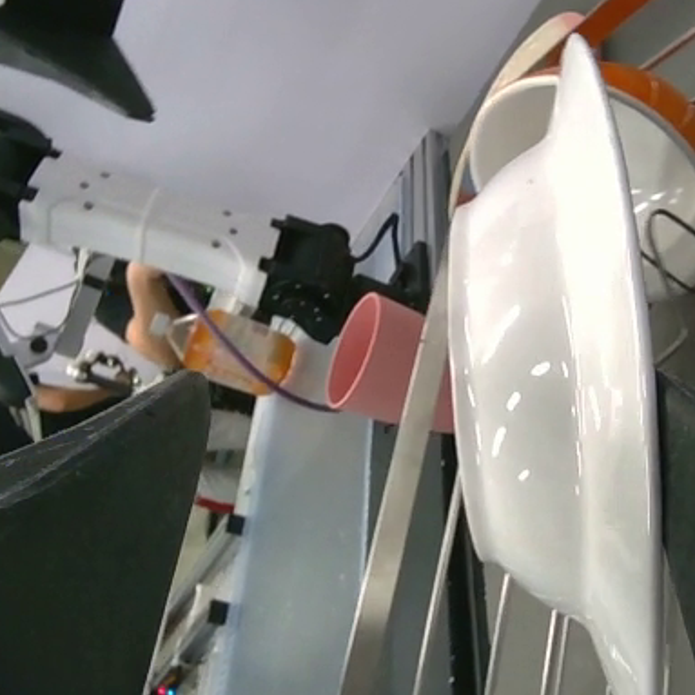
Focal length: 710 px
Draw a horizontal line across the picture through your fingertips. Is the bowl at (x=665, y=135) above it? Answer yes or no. Yes.
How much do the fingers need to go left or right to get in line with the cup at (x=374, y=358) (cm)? For the cup at (x=374, y=358): 4 centimetres left.
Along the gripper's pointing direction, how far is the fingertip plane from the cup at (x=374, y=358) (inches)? 6 inches more.
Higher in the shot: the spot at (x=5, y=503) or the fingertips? In the shot, the fingertips appear higher than the spot at (x=5, y=503).
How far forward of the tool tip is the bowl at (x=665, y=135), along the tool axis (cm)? The bowl at (x=665, y=135): 15 centimetres.
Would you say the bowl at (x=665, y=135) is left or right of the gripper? Right, that's it.
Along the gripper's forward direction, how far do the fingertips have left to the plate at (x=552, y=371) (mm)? Approx. 8 millimetres.
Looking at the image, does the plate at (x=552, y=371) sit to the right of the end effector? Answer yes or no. yes
